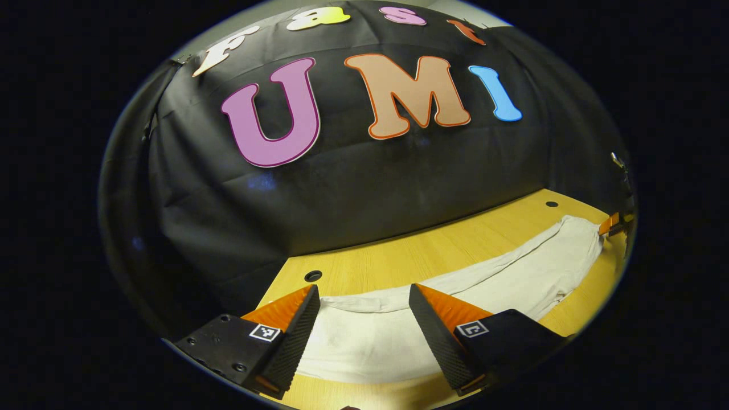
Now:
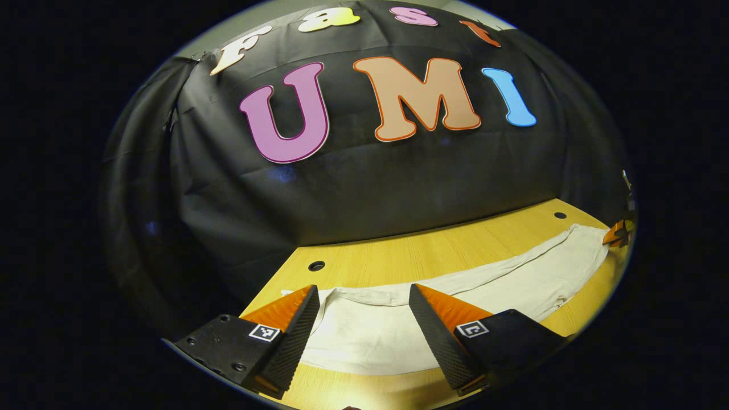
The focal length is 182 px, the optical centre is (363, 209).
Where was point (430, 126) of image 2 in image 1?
[423, 123]
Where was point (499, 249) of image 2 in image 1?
[500, 242]
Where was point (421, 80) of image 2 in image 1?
[413, 76]
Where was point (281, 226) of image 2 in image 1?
[270, 236]
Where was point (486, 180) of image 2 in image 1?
[478, 175]
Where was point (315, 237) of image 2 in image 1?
[307, 245]
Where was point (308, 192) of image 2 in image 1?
[298, 197]
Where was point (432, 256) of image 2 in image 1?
[435, 255]
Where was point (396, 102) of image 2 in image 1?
[389, 99]
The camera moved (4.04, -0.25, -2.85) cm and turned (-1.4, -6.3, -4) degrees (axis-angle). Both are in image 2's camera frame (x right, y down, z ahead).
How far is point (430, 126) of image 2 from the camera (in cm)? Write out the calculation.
Match in image 1: (423, 123)
Lens distortion: too large to triangulate
Depth by eye ≈ 41.4 cm
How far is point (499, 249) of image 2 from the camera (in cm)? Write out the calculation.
Match in image 1: (500, 242)
Lens distortion: too large to triangulate
Depth by eye ≈ 36.0 cm
